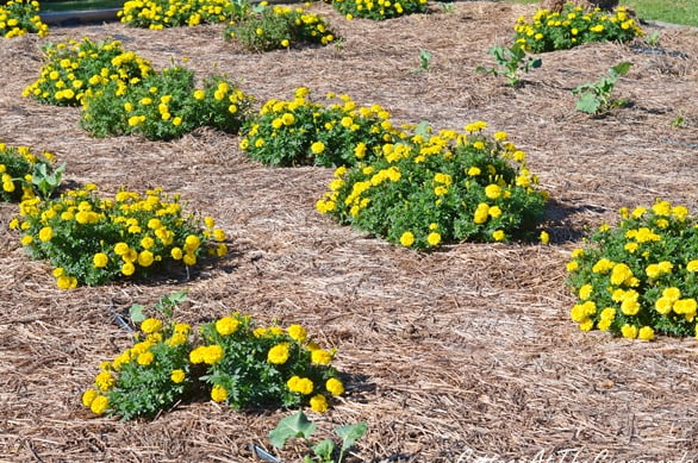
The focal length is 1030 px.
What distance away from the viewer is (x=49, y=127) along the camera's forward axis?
25.4 feet

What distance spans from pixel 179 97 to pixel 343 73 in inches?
88.4

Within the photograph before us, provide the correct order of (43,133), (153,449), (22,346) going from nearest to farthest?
1. (153,449)
2. (22,346)
3. (43,133)

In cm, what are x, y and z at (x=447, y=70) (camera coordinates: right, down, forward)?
(87, -143, 911)

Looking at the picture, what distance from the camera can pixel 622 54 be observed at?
370 inches

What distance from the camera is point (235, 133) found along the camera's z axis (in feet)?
24.4

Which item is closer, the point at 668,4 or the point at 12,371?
the point at 12,371

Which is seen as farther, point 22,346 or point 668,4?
point 668,4

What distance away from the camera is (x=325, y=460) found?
3.23 m

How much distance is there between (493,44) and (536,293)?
5.77 m

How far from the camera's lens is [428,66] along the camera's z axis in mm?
9155

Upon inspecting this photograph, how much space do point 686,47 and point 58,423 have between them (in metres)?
7.88

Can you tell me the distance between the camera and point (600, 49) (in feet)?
31.3

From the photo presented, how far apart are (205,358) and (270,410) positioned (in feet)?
1.03

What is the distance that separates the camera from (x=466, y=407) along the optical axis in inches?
147

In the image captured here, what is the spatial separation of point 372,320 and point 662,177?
2623 mm

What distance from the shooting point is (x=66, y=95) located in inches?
317

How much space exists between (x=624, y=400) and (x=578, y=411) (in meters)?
0.20

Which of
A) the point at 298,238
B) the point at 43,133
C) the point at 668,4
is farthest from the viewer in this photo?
the point at 668,4

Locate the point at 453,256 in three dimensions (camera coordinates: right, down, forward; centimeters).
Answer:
(52, 12, 513)

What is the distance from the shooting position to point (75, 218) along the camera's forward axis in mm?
4860

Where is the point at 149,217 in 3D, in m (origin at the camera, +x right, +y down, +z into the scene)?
(-0.98, -0.07, 5.08)

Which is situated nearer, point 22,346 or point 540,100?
point 22,346
